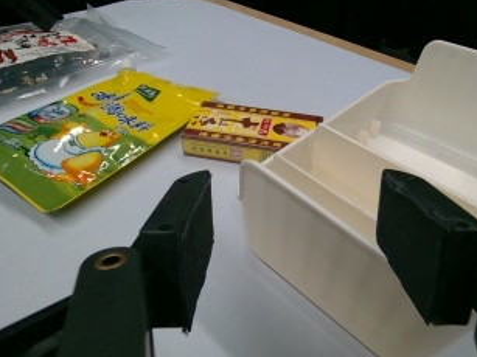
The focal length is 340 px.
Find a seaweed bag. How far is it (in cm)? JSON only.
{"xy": [53, 151], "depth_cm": 27.8}
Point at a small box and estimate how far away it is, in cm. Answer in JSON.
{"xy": [232, 132], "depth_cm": 29.9}
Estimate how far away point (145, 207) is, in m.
0.263
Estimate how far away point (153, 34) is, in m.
0.517
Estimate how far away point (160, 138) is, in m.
0.307
